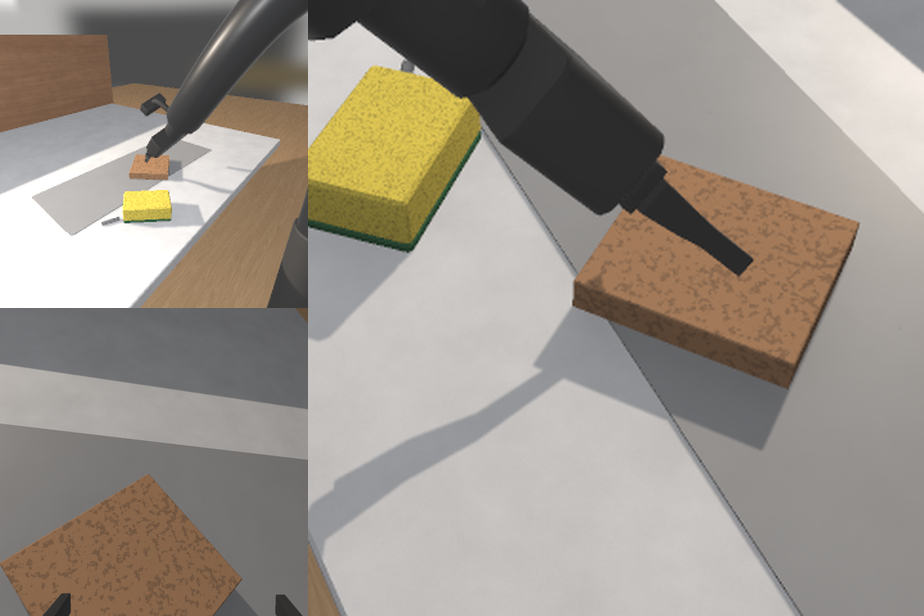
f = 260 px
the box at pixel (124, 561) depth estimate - 18 cm.
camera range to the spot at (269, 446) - 33 cm.
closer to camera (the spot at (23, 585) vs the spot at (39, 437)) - The spot at (23, 585).
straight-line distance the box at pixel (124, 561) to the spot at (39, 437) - 14 cm.
